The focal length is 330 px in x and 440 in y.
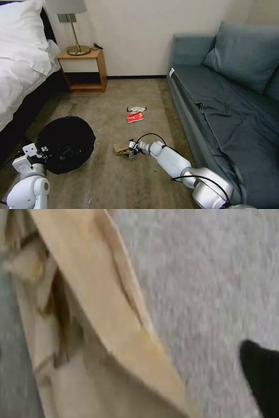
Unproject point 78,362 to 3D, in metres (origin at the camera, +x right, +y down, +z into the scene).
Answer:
(-0.028, 0.017, 0.146)

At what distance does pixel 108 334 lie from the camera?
0.395 feet

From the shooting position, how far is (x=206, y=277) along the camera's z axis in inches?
10.26

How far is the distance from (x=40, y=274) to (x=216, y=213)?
0.19 metres

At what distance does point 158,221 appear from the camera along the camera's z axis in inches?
10.25

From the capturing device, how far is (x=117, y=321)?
127 millimetres

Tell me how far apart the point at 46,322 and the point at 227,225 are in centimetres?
19.3

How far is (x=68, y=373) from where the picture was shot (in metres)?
0.15

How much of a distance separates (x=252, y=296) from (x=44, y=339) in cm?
18.4

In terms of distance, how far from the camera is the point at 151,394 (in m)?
0.12

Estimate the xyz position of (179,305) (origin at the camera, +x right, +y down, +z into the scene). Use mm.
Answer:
(27, -3, 239)

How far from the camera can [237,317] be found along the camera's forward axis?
10.21 inches

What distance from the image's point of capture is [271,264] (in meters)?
0.30

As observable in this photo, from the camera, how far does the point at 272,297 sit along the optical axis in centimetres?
28.6

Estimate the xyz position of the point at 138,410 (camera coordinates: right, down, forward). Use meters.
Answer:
(-0.001, 0.029, 0.125)

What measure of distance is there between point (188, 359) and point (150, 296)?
4.1 cm

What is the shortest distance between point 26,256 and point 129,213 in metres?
0.11

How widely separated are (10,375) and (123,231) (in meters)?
0.12
